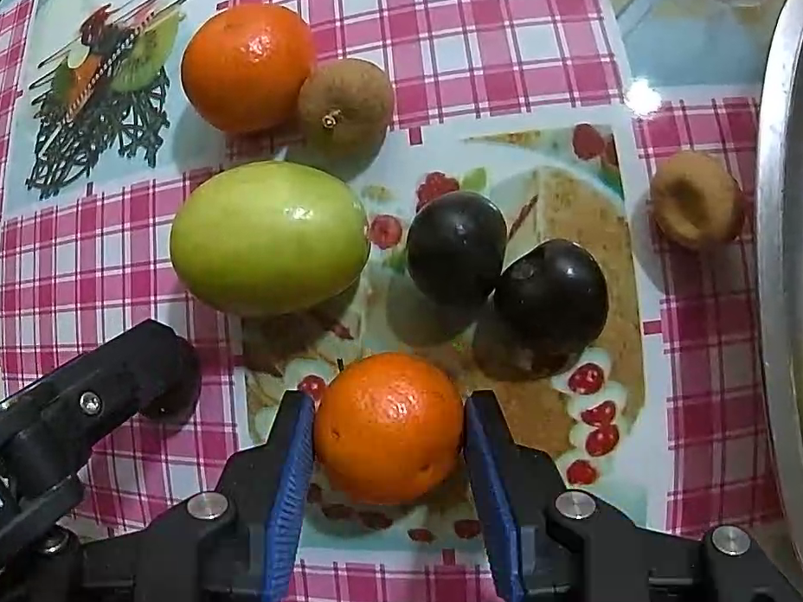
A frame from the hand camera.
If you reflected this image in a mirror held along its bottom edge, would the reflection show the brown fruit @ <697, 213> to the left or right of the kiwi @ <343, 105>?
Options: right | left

right

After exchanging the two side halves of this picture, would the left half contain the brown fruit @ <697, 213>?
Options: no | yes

yes

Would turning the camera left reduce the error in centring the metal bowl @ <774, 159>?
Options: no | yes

no

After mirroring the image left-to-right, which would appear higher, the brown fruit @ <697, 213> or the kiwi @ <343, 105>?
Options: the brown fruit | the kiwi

the kiwi

